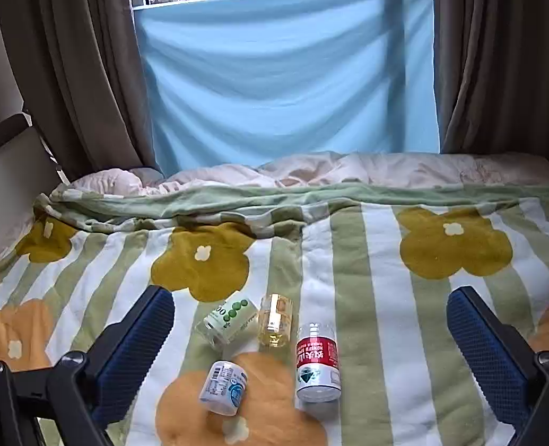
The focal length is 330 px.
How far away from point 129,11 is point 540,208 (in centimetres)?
136.5

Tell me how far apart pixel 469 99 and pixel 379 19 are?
0.398 m

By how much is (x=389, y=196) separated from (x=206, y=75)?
0.766 m

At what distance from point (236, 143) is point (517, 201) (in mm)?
976

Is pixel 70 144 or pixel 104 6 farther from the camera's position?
pixel 70 144

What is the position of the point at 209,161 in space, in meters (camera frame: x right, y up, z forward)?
(-0.261, 0.241, 1.269)

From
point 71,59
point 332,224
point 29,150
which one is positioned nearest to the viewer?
point 332,224

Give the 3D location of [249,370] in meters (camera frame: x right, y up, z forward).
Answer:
(-0.047, -0.253, 0.518)

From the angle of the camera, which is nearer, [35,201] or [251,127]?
[35,201]

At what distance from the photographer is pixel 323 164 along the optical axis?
3.092ft

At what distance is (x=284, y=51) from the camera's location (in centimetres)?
98.9

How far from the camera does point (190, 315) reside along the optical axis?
0.625 meters

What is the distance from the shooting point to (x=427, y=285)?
546 millimetres

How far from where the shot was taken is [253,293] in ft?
2.117

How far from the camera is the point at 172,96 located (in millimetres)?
1128

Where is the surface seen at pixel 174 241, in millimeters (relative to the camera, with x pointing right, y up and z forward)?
(-250, -47, 791)

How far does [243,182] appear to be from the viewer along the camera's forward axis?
90.0cm

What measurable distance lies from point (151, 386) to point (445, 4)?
1176 mm

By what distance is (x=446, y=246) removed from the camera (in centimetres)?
58.8

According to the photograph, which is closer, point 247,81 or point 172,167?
point 247,81

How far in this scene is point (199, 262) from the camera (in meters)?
0.729

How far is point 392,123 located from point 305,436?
3.397 ft

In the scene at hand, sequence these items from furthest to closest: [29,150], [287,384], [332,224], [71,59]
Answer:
[29,150] > [71,59] > [332,224] > [287,384]
